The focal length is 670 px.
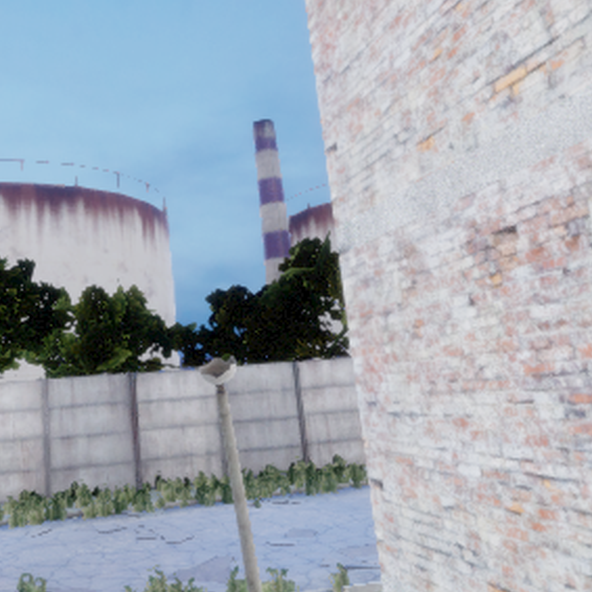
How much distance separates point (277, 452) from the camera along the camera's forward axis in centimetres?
2354

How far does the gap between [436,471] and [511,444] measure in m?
1.04

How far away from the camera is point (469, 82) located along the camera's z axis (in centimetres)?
534

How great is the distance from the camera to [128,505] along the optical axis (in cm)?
1889

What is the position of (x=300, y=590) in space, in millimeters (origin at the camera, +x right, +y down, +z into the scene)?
(-57, 4421, 10697)

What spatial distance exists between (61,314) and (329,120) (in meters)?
20.2

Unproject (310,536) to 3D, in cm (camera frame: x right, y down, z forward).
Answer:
(14, 480, 1424)

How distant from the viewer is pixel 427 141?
588cm

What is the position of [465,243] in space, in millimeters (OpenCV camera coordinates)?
(1239, -428, 5542)

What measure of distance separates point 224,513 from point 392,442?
11.4 meters

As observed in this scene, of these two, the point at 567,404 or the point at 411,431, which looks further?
the point at 411,431

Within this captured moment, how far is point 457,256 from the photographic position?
565cm

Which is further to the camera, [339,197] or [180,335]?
[180,335]

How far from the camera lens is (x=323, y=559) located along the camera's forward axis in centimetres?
1236

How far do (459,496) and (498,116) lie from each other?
2.99 metres

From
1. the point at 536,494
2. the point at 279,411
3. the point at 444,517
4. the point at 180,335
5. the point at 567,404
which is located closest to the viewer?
the point at 567,404

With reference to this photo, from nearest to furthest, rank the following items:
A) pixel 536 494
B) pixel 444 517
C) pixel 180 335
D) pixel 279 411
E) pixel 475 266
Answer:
pixel 536 494
pixel 475 266
pixel 444 517
pixel 279 411
pixel 180 335

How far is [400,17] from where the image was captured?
6.11 metres

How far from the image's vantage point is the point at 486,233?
5314mm

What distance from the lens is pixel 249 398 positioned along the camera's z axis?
23.4 metres

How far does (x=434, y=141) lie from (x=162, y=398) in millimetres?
17865

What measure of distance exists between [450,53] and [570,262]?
1973 millimetres

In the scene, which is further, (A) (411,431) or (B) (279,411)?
(B) (279,411)
